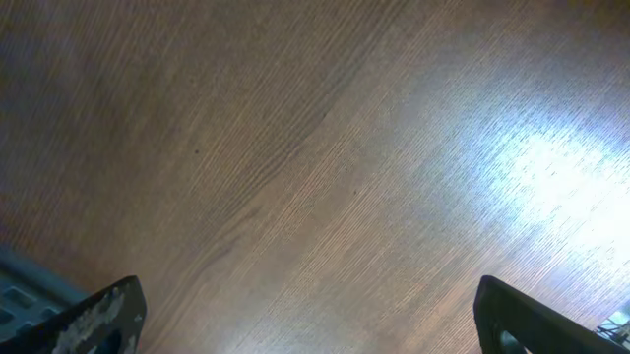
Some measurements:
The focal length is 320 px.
The 3D distance between pixel x=400, y=261 and pixel x=315, y=142 comes to 15.3 cm.
From the look of it, pixel x=326, y=88 is 28.8 cm from the camera.
The Euclidean distance from pixel x=333, y=245 to pixel x=326, y=88 measures 15.5 cm.
